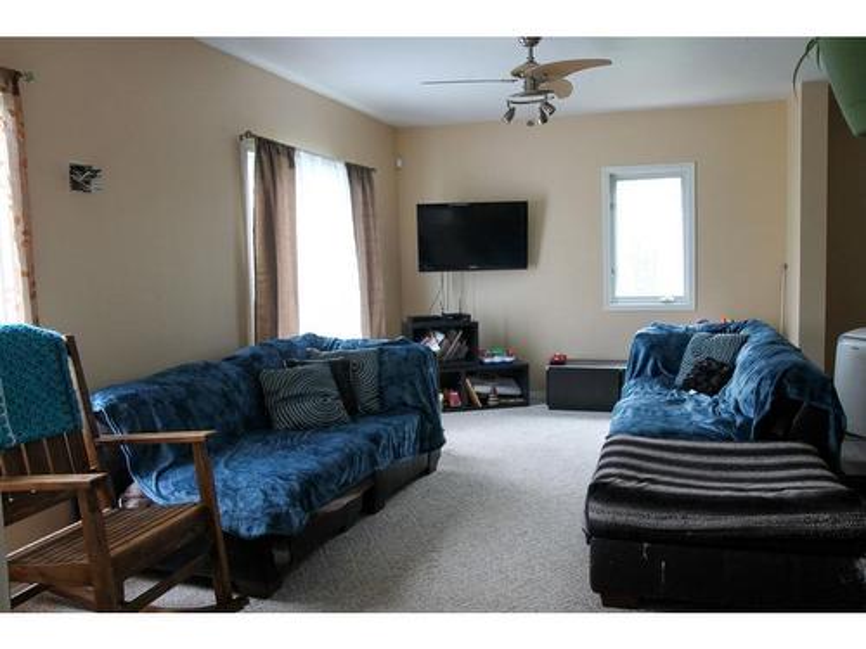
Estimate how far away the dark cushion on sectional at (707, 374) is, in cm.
427.0
